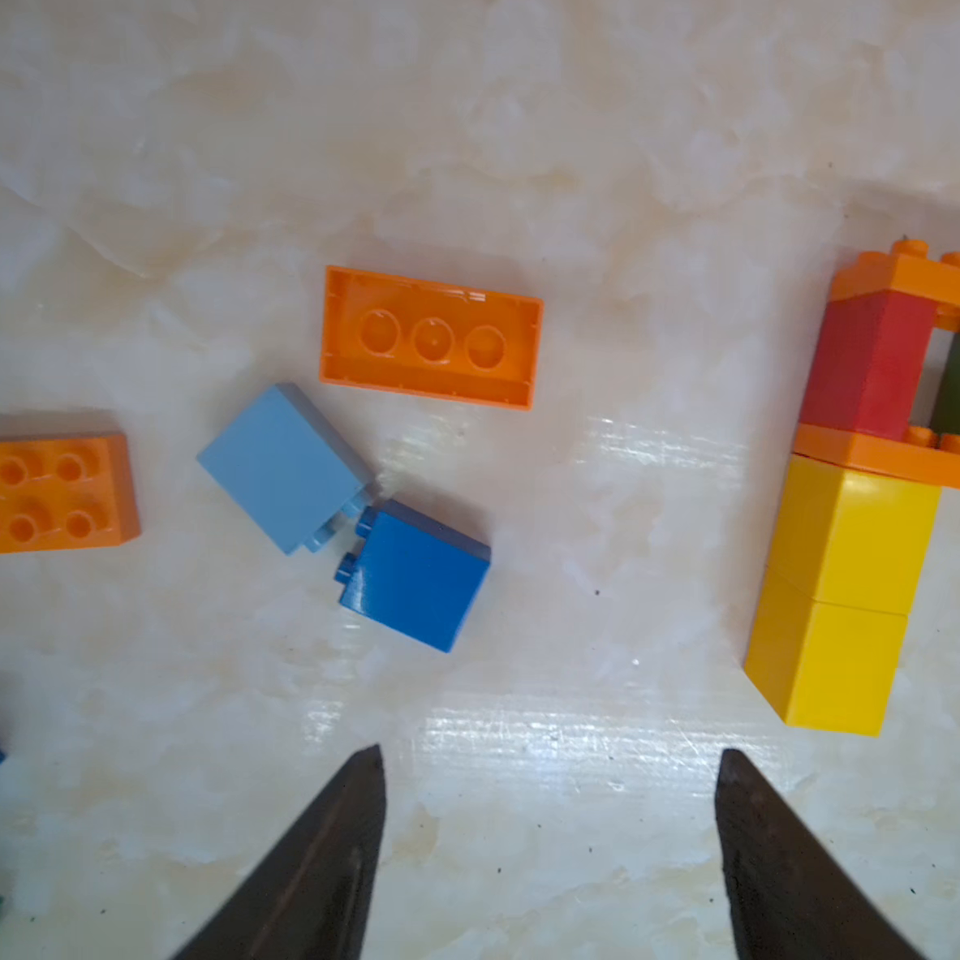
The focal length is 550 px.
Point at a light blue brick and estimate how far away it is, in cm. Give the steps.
Location: (283, 467)
Opposite edges: (247, 513), (334, 431)
Apparent span = √((334 − 247)² + (513 − 431)²) = 120 px
True span ≈ 3.5 cm
Distance = focal length × true span / apparent span = 550 × 3.5 / 120 = 16.0 cm
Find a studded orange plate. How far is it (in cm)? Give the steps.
Location: (6, 496)
Opposite edges: (3, 441), (11, 553)
Apparent span = √((11 − 3)² + (553 − 441)²) = 112 px
True span ≈ 3.2 cm
Distance = focal length × true span / apparent span = 550 × 3.2 / 112 = 15.7 cm
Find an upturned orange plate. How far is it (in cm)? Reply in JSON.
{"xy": [432, 336], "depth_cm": 16.7}
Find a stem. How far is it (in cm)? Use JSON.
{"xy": [839, 593], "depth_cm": 17.0}
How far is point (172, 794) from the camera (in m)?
0.192
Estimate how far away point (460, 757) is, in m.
0.198
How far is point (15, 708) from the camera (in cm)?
18.3
